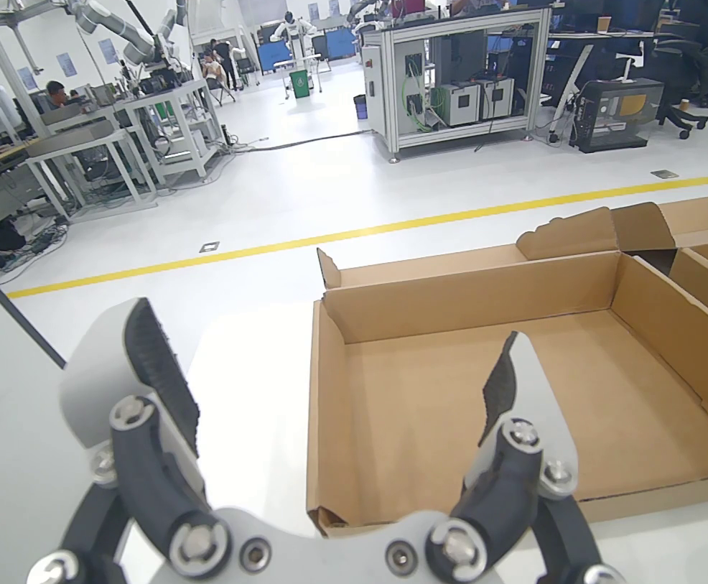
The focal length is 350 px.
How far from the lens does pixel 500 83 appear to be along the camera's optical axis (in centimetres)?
288.3

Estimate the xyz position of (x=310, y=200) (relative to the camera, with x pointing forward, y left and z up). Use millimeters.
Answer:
(2685, 336, 707)

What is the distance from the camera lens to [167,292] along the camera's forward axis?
76.70 inches

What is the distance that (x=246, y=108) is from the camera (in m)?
5.49

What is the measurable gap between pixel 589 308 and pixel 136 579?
48.4 centimetres

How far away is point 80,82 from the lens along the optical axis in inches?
165.78

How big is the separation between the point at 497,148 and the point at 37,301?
11.868 feet

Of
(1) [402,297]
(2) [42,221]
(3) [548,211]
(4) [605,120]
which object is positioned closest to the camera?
(1) [402,297]

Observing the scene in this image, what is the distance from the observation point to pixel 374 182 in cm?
276.6

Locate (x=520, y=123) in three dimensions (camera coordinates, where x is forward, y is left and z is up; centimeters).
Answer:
(303.7, -139.7, 141.9)

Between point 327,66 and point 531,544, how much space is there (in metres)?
7.27

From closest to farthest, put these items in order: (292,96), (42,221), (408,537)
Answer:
(408,537), (42,221), (292,96)

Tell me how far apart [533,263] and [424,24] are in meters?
2.97

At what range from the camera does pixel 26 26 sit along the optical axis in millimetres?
3585

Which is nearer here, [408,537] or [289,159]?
[408,537]

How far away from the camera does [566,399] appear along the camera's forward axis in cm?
29.9

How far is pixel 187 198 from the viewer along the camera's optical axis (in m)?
3.09

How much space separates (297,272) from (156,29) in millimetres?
3773

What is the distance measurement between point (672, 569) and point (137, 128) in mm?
4064

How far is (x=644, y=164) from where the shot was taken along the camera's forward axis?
2.44m

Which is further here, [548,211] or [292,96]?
[292,96]

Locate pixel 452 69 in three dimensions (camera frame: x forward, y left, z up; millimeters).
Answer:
(3062, -840, 1898)

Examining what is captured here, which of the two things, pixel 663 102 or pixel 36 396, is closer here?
pixel 36 396
